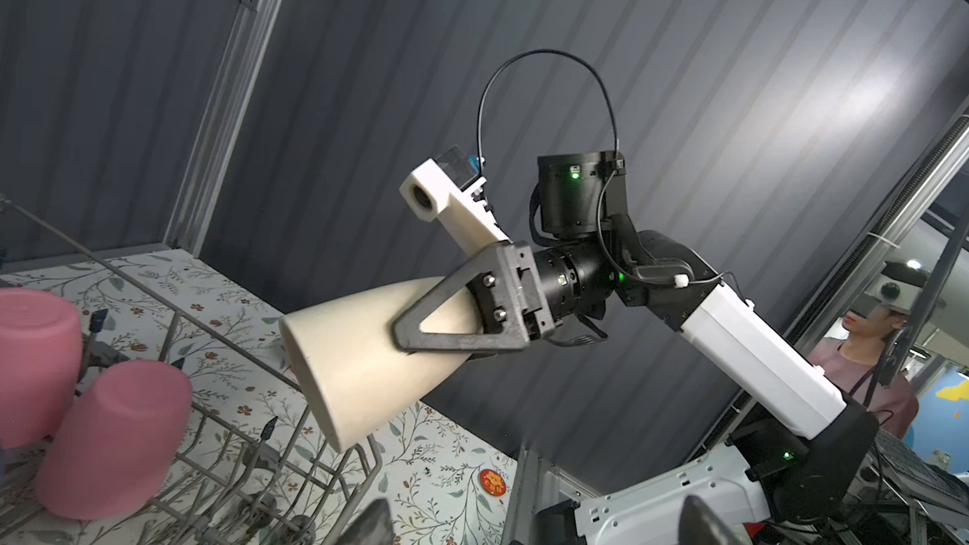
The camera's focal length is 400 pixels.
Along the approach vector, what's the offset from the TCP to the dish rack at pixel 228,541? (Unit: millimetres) Still 169 mm.
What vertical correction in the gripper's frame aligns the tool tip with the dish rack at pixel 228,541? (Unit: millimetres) Shift 262 mm down.
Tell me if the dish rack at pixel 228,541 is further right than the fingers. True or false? false
